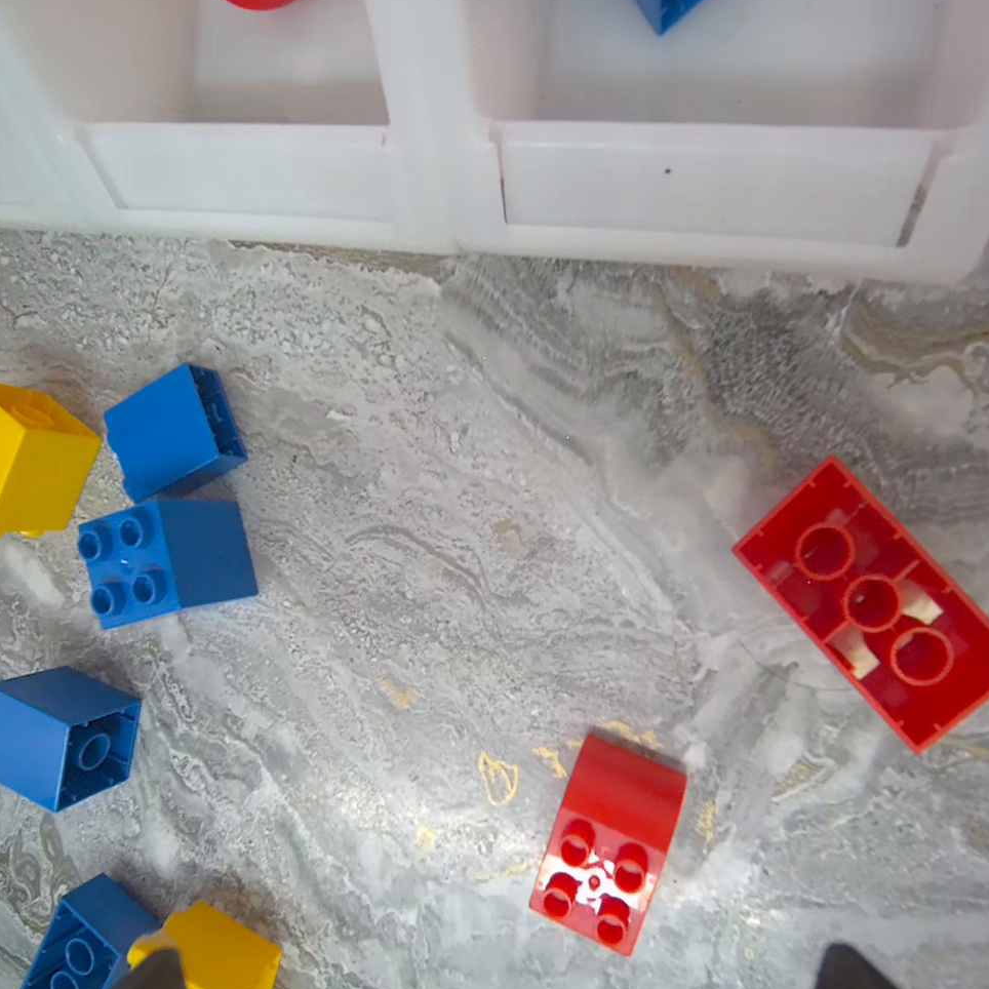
### If someone who confuses left with right were asked to point at the object on the left here, which would they point at, the blue brick seen at (164,554) or the red lego seen at (882,610)?
the red lego

### Suppose you tipped the photo onto its side so its top edge faced right. Which of the blue lego seen at (54,747) or the blue brick seen at (164,554) would sit nearer the right edge?
the blue brick

### If x increases rightward in the image, is the image x of the blue lego seen at (54,747) minus the image x of the red lego seen at (882,610) negative or positive?
negative

### After turning the picture upside down, would the blue lego seen at (54,747) end up nearer the bottom edge than the blue brick seen at (164,554)?
no

